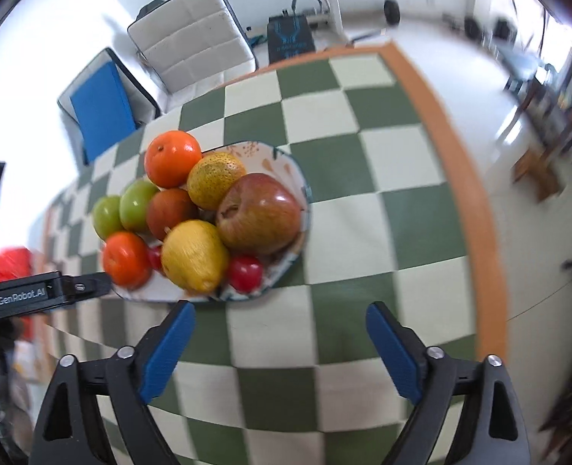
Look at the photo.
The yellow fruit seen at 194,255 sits 151 mm from the camera.
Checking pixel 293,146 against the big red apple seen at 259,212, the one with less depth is the big red apple seen at 259,212.
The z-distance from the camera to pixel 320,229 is 202 mm.
